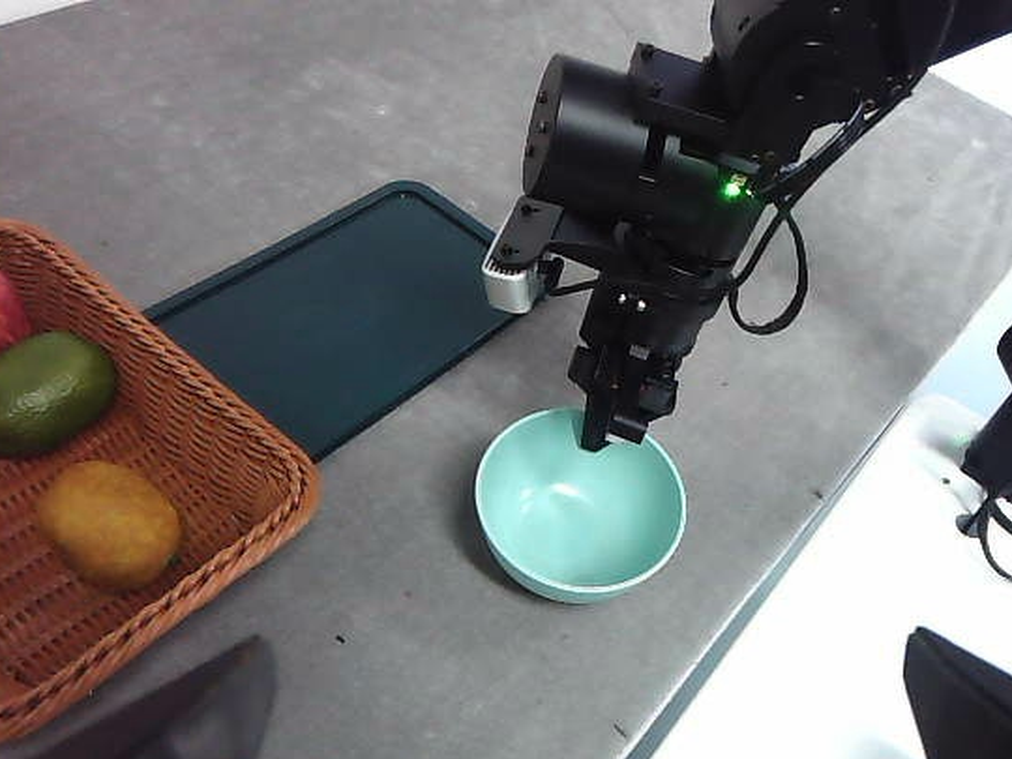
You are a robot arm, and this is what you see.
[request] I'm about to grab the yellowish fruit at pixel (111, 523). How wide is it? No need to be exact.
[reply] 7 centimetres
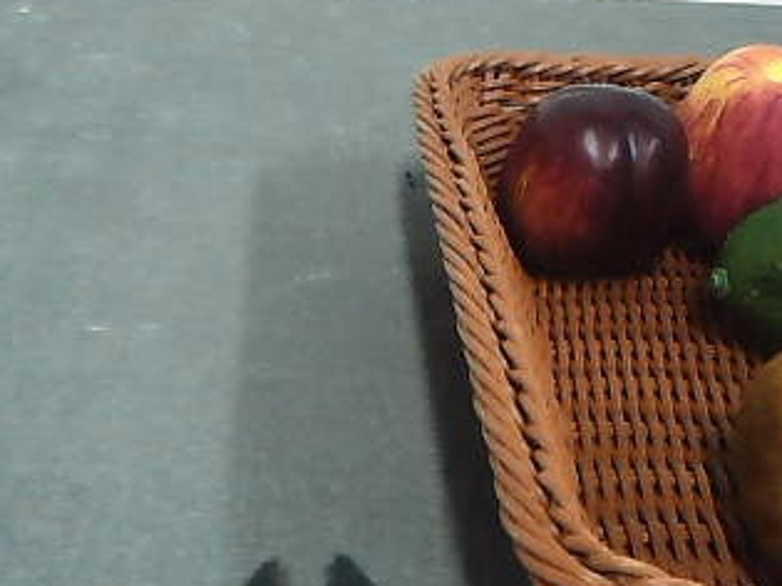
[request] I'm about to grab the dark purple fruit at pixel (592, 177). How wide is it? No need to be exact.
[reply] 6 centimetres
